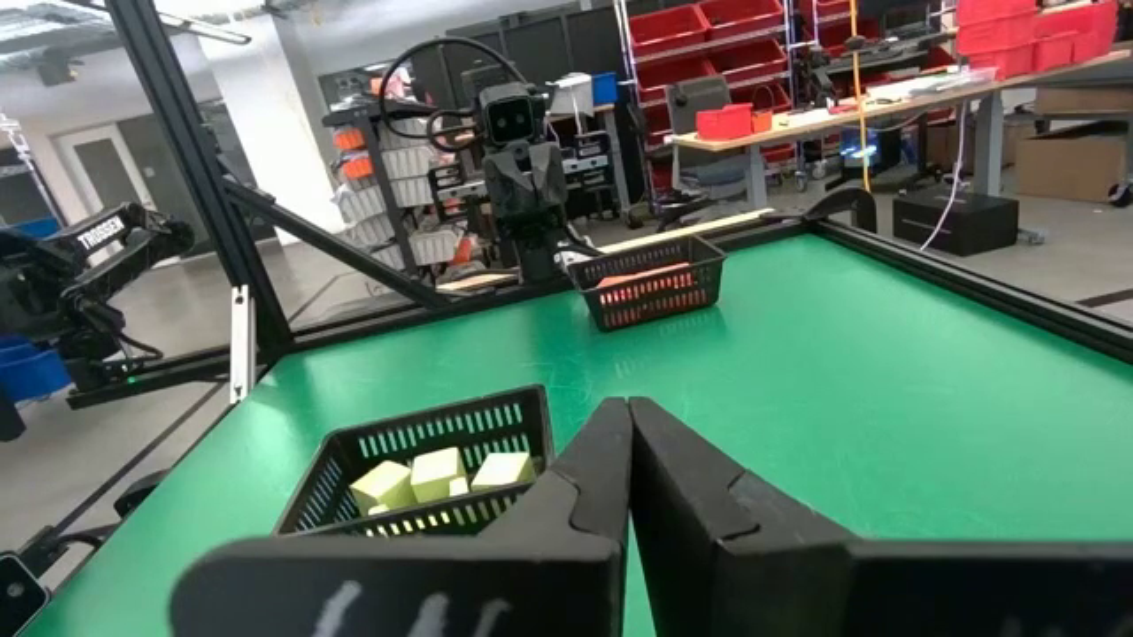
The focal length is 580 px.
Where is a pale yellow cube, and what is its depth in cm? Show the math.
Pixel: (501, 469)
Edges: (476, 474), (531, 463)
Apparent span = √((531 − 476)² + (474 − 463)²) = 56 px
Physical span ≈ 3.4 cm
Distance = focal length × physical span / apparent span = 580 × 3.4 / 56 = 35.2 cm
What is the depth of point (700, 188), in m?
3.29
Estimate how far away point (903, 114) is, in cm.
241.0
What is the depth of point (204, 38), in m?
4.17
